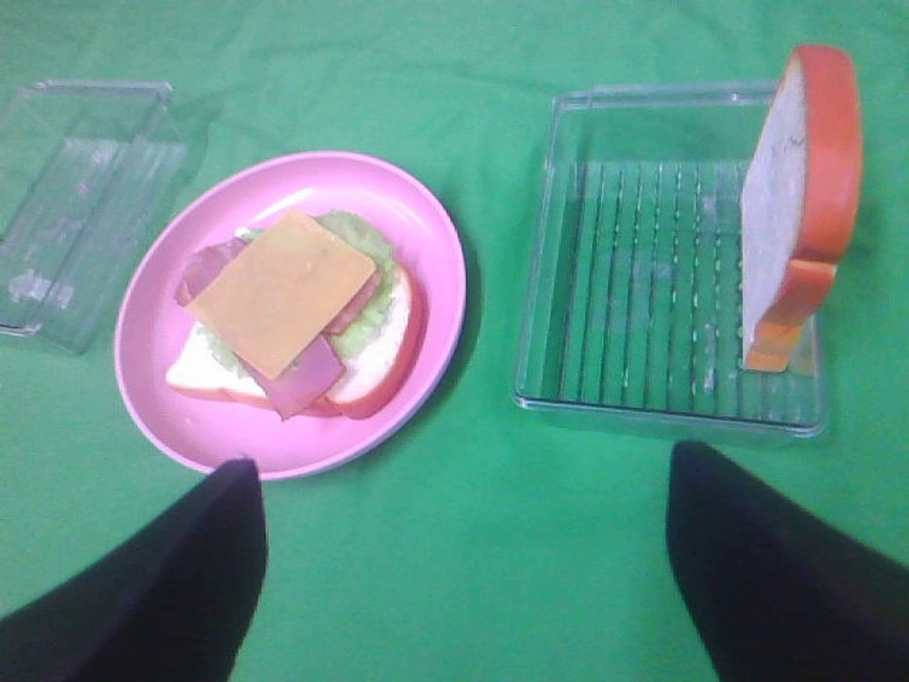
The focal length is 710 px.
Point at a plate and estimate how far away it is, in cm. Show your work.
Position in the image: (203, 434)
Edge pixels: (120, 315), (462, 315)
Size in the image = 462 - 120 = 342 px
Physical size ≈ 20.5 cm
Distance = focal length × physical size / size in the image = 710 × 20.5 / 342 = 42.6 cm
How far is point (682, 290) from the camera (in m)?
0.39
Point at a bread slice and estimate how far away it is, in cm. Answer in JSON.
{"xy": [800, 192], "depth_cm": 26.3}
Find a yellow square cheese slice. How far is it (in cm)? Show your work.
Position in the image: (273, 299)
Edge pixels: (228, 344), (334, 235)
Size in the image = √((334 - 228)² + (344 - 235)²) = 152 px
Physical size ≈ 8.6 cm
Distance = focal length × physical size / size in the image = 710 × 8.6 / 152 = 40.2 cm
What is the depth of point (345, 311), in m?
0.39
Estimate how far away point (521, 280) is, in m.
0.41
